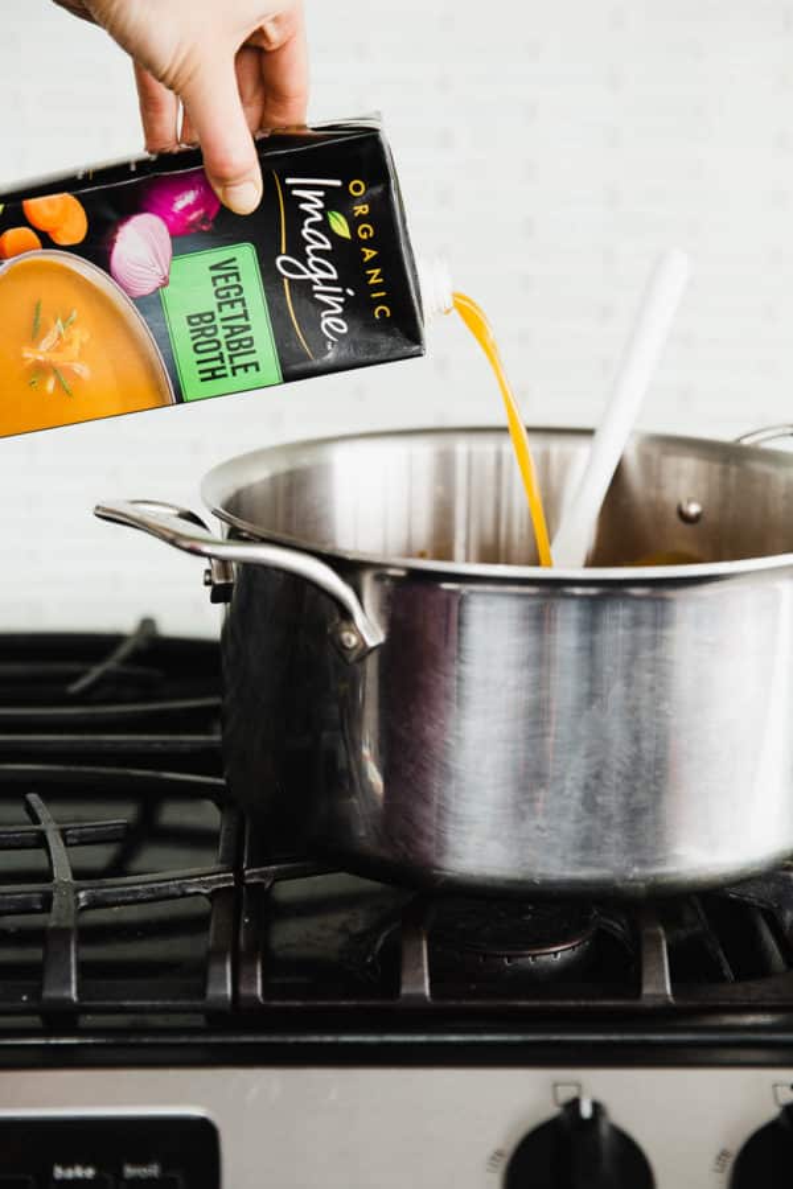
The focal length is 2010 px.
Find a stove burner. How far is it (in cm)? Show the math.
Position in the image: (514, 938)
Edges: (430, 936), (594, 941)
Size in pixels = √((594 − 430)² + (941 − 936)²) = 164 px
True size ≈ 6.6 cm
Distance from the camera = focal length × true size ÷ size in pixels = 2010 × 6.6 ÷ 164 = 80.9 cm
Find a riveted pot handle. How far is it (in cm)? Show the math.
Position in the image: (250, 552)
Edges: (97, 505), (382, 634)
Size in pixels = √((382 − 97)² + (634 − 505)²) = 313 px
True size ≈ 11.8 cm
Distance from the camera = focal length × true size ÷ size in pixels = 2010 × 11.8 ÷ 313 = 75.8 cm
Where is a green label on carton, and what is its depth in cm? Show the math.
Position in the image: (220, 323)
Edges: (210, 249), (230, 391)
Size in pixels = √((230 − 210)² + (391 − 249)²) = 143 px
True size ≈ 6.0 cm
Distance from the camera = focal length × true size ÷ size in pixels = 2010 × 6.0 ÷ 143 = 84.3 cm
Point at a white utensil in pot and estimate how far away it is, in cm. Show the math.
Position in the image: (621, 406)
Edges: (563, 567), (679, 252)
Size in pixels = √((679 − 563)² + (567 − 252)²) = 336 px
True size ≈ 15.9 cm
Distance from the camera = focal length × true size ÷ size in pixels = 2010 × 15.9 ÷ 336 = 95.1 cm
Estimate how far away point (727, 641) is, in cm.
75.5
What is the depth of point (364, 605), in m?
0.764
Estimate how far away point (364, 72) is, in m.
1.087
